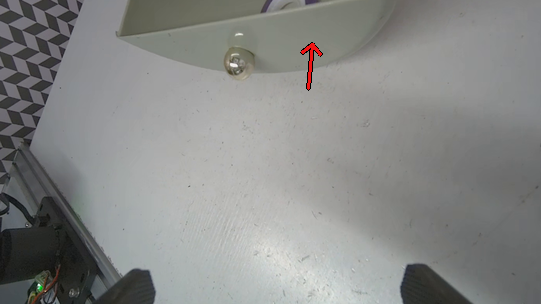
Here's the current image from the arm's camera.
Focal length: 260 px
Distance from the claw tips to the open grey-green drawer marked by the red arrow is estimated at 11.9 cm.
